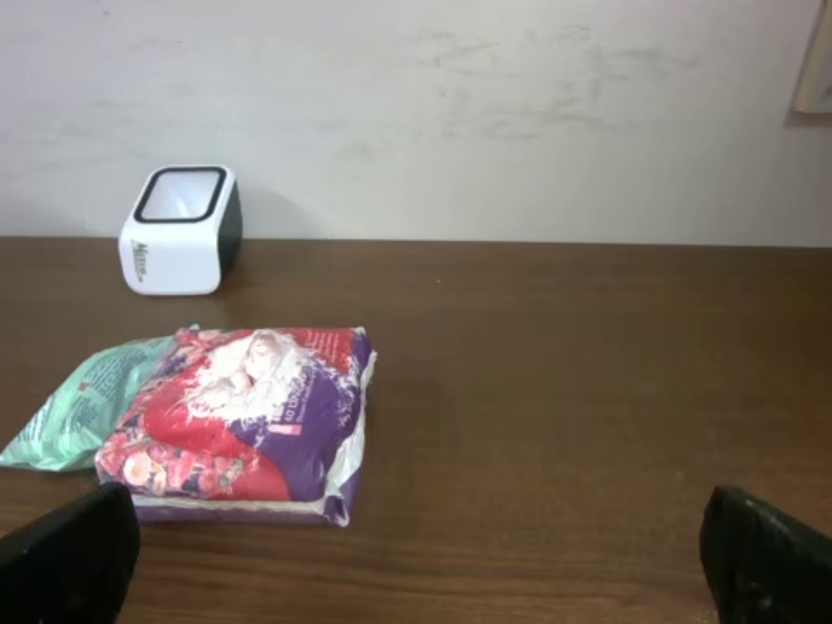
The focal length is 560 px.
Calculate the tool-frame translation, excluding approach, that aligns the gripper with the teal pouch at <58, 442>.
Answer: 7.5 in left; 4.6 in down
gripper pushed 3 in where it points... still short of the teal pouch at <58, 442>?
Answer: yes
